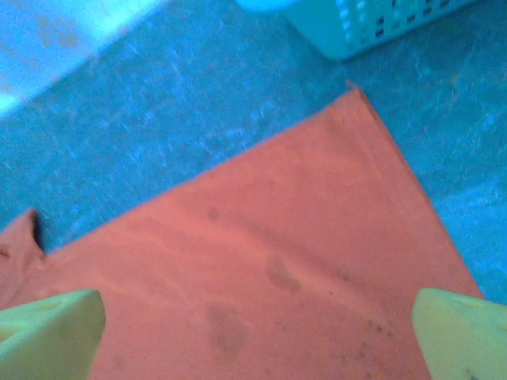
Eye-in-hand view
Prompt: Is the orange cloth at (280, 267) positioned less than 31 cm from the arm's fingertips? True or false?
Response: True

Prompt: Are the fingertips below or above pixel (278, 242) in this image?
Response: Below

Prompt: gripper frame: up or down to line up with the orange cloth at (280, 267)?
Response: Down

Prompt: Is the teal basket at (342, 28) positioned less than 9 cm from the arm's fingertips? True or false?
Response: False

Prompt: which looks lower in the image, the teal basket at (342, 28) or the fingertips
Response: The fingertips

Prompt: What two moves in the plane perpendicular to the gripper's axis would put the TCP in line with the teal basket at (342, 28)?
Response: Right by 5.6 cm, up by 7.8 cm

